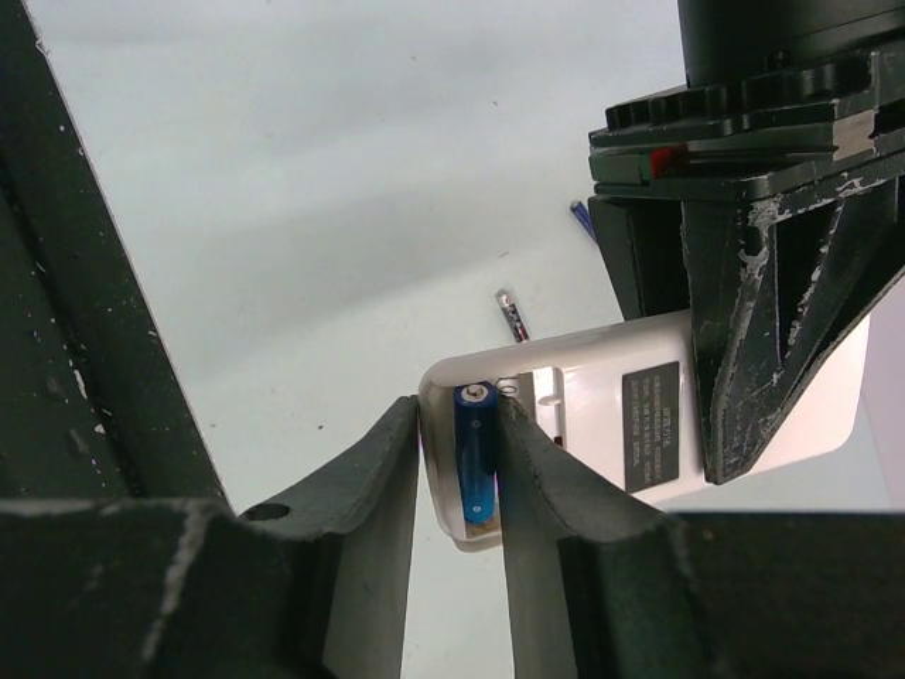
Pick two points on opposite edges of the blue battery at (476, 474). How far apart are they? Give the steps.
Actual span ≈ 3.8 cm
Opposite edges: (476, 384), (476, 524)
Span in pixels = 524 - 384 = 140 px
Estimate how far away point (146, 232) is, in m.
0.301
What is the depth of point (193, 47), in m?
0.318
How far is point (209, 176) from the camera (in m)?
0.319
